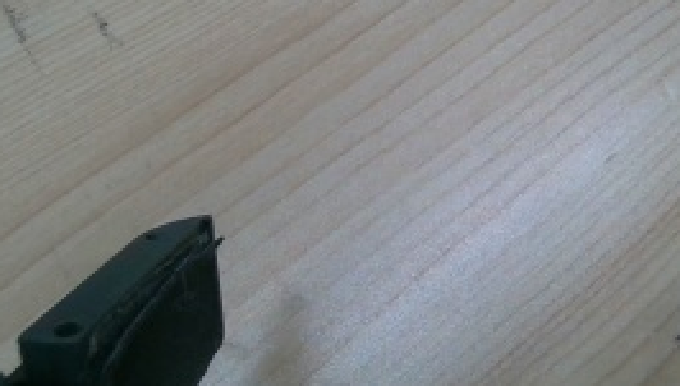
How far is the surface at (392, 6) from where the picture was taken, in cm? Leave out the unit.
16
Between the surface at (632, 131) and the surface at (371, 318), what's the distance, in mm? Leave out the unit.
82
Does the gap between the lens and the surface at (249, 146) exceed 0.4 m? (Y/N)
N
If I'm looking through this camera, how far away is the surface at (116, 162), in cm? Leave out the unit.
15
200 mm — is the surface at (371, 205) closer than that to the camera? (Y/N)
Y
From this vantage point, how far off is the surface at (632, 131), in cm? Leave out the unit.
14
